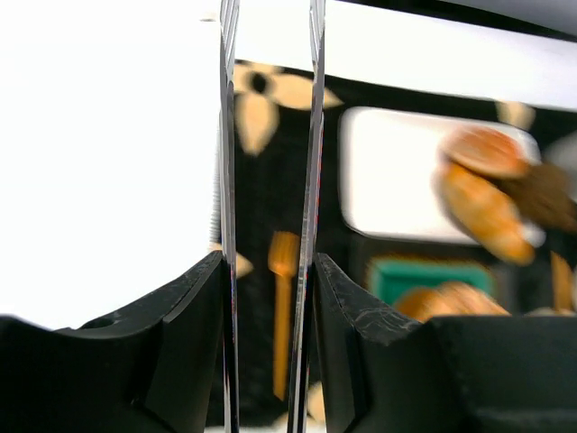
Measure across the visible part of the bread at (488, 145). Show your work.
Physical span ≈ 5.1 cm
Opposite edges: (478, 172), (495, 131)
Span in pixels = √((495 − 478)² + (172 − 131)²) = 44 px
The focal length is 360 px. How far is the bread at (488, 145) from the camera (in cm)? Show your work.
Depth = focal length × physical span / span in pixels = 360 × 5.1 / 44 = 41.7 cm
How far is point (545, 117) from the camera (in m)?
0.484
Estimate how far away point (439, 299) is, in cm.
34.6
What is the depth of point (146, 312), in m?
0.083
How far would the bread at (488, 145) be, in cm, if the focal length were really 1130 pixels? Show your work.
Depth = focal length × physical span / span in pixels = 1130 × 5.1 / 44 = 131.0 cm
